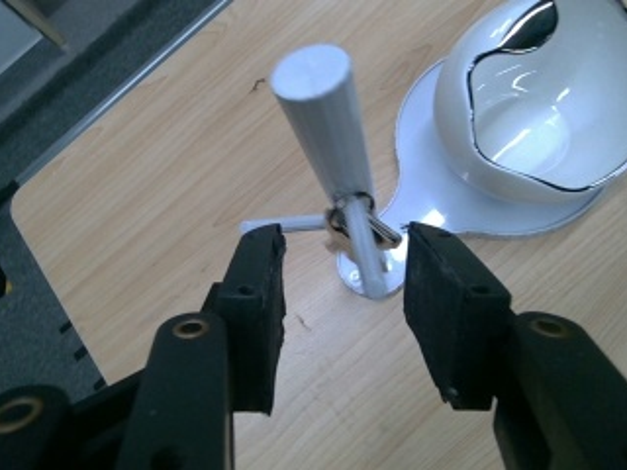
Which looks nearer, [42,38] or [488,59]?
[488,59]

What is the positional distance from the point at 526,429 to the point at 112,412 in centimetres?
6.4

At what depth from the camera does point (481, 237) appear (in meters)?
0.33

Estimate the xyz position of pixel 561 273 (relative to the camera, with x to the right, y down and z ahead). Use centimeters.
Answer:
(18.4, 2.8, 31.9)

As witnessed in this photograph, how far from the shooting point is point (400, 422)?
315 millimetres

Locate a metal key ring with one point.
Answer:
[337, 224]

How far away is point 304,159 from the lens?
380mm

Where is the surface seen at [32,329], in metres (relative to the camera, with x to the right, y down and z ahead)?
(-0.744, 0.251, 1.097)

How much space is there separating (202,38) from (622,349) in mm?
453

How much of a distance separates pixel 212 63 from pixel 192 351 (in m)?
0.41

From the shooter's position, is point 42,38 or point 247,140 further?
point 42,38

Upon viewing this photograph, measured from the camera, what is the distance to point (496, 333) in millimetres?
74

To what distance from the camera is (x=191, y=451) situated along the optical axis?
47mm

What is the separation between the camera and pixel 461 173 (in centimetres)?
29.5

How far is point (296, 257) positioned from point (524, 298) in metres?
0.18

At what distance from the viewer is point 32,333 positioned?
3.590ft

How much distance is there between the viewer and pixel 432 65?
0.37 m
